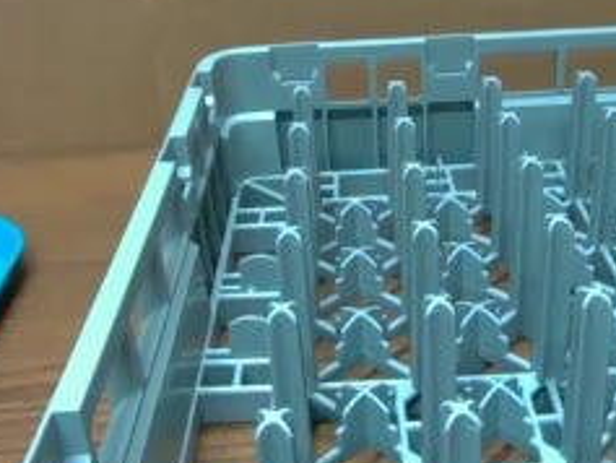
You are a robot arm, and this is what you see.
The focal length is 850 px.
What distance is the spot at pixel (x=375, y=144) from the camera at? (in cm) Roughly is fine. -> ~52 centimetres.
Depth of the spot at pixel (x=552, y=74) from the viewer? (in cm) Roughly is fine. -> ~57 centimetres.
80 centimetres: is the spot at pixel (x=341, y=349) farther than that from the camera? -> No.
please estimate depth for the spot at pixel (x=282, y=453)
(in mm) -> ~251 millimetres.
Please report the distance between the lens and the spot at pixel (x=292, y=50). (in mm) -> ~496 millimetres.
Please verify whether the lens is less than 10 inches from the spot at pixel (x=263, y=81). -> No.
